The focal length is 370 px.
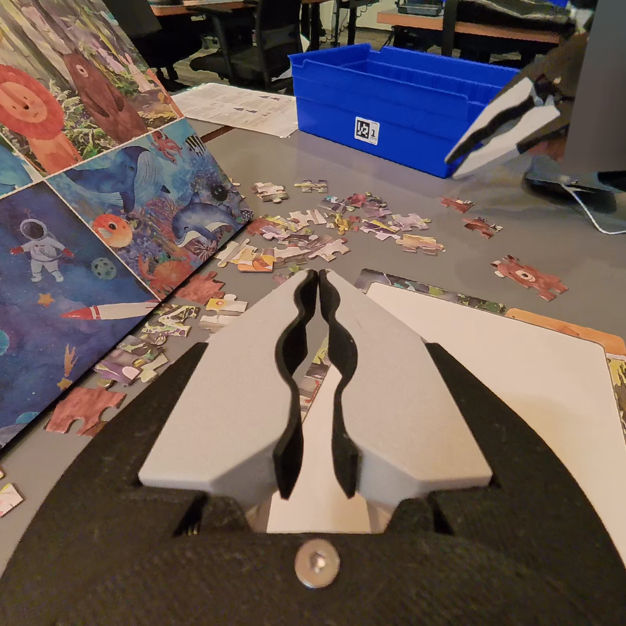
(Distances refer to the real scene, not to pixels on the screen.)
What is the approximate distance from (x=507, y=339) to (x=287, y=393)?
0.837ft

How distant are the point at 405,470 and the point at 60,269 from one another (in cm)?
26.4

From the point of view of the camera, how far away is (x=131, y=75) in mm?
320

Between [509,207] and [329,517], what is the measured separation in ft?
1.358

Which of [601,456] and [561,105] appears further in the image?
[561,105]

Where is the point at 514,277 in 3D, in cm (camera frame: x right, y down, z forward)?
(19.1, -3.5, 34.2)

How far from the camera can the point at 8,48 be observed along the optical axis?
0.254 metres

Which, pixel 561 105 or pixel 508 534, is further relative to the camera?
pixel 561 105

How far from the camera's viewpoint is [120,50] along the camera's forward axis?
31.6cm

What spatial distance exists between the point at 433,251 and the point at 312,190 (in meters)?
0.176

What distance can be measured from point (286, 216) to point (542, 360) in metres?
0.281

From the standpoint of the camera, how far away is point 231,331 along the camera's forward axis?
0.101 metres

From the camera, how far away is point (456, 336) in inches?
11.18

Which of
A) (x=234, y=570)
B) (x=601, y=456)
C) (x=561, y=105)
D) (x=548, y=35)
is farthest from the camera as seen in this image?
(x=548, y=35)

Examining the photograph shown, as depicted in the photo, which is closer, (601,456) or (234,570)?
(234,570)

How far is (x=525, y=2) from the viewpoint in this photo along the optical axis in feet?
4.164

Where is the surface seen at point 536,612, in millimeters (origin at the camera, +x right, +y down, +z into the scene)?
(28, 37, 45)

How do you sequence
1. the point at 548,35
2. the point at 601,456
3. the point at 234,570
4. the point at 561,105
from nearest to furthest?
the point at 234,570
the point at 601,456
the point at 561,105
the point at 548,35

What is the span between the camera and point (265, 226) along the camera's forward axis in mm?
389

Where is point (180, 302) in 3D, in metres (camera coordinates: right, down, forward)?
(-0.106, -0.010, 0.304)

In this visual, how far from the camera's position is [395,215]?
0.418 meters

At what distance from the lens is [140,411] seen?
7.8cm
